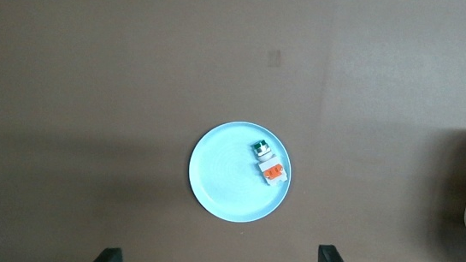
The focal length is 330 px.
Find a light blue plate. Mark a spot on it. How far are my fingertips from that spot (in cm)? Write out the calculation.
Where the fingertips would meet: pixel (222, 254), depth: about 16.4 cm
Light blue plate: pixel (229, 185), depth: about 61.5 cm
Forward = object depth - fingertip depth = 61.5 - 16.4 = 45.1 cm
Right of the fingertips: about -1.5 cm
Down from the fingertips: about 4.3 cm
Distance = sqrt(forward^2 + right^2 + down^2) = sqrt(45.1^2 + (-1.5)^2 + 4.3^2) = 45.3 cm
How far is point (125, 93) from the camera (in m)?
0.61
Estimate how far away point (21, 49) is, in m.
0.61
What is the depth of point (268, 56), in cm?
59.5
